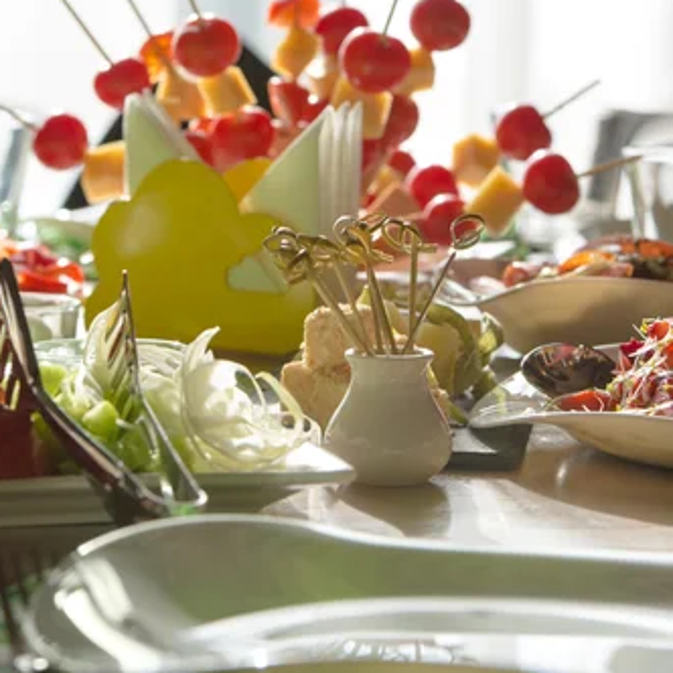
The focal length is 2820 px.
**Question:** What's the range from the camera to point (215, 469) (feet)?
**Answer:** About 4.5 feet.

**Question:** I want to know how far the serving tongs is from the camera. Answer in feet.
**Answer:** Roughly 4.2 feet from the viewpoint.

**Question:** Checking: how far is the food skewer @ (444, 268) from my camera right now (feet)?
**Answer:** Its depth is about 4.8 feet.

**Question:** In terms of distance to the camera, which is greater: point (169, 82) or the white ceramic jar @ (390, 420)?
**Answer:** Point (169, 82) is further.

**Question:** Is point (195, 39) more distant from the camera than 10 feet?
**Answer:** no

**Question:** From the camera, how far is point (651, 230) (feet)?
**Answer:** Point (651, 230) sits about 6.2 feet away.

